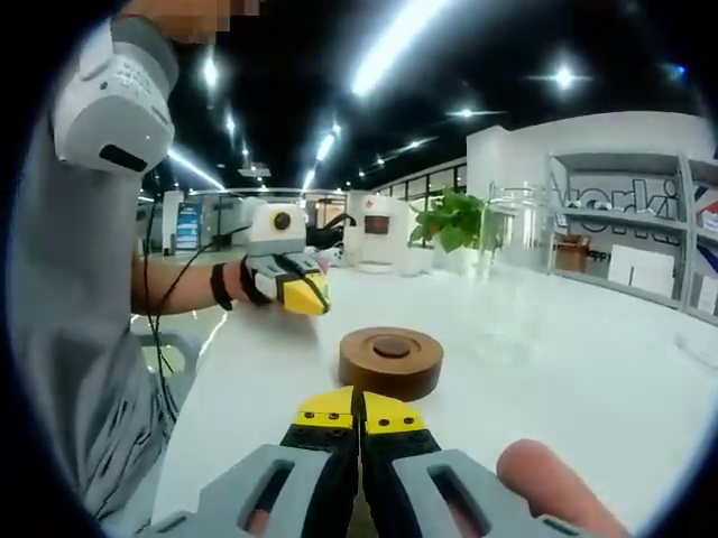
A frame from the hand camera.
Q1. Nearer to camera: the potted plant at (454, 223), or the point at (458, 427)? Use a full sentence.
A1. The potted plant at (454, 223) and the point at (458, 427) differ in depth, and the closer of them is the point at (458, 427).

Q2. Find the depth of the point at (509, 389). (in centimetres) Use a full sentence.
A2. Relative to the camera, the point at (509, 389) sits at a depth of 14.5 centimetres.

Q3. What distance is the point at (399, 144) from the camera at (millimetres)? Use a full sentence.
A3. From where the picture was taken, the point at (399, 144) is about 3951 millimetres away.

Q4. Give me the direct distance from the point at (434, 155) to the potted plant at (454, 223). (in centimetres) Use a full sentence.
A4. The point at (434, 155) and the potted plant at (454, 223) are 432.4 centimetres apart.

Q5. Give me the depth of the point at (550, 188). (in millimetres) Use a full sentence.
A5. The distance from the camera to the point at (550, 188) is 1661 millimetres.

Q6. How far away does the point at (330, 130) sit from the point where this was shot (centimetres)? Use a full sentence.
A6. From the lens, the point at (330, 130) is about 344.3 centimetres away.

